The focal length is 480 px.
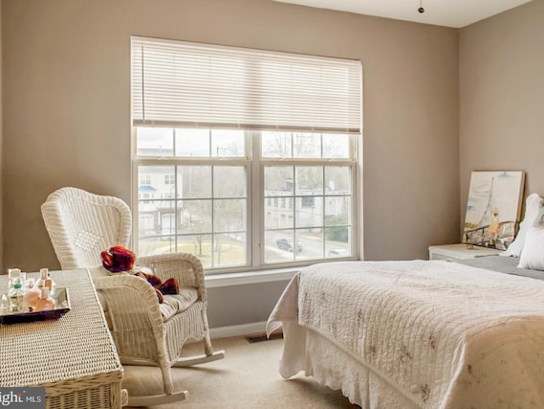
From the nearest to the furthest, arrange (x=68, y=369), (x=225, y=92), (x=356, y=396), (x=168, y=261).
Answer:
(x=68, y=369), (x=356, y=396), (x=168, y=261), (x=225, y=92)

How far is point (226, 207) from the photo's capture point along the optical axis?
370 centimetres

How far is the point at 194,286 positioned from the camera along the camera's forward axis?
304 centimetres

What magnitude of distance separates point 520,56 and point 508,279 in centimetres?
221

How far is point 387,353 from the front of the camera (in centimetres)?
195

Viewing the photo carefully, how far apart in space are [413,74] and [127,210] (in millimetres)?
2716

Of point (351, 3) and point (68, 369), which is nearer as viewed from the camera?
point (68, 369)

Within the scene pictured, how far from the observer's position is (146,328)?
2475mm

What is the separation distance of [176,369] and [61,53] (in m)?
2.16

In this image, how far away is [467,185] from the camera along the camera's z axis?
4328 millimetres

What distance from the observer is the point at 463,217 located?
439 cm

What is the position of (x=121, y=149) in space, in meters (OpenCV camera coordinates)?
(-1.04, -0.38, 3.33)

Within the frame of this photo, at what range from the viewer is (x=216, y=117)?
3.57m

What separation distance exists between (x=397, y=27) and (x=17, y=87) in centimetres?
301

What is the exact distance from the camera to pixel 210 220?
3.67 m

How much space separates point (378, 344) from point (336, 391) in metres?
0.81

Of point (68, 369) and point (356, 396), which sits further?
point (356, 396)

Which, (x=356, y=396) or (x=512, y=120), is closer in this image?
(x=356, y=396)

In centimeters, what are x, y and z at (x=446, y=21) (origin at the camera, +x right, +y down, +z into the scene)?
(154, -161, 416)

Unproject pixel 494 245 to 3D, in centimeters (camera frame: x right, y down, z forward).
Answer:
(184, 34, 389)

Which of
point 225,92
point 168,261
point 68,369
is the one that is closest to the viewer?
point 68,369

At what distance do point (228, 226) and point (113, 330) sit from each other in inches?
56.4

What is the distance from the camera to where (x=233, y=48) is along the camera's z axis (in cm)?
358
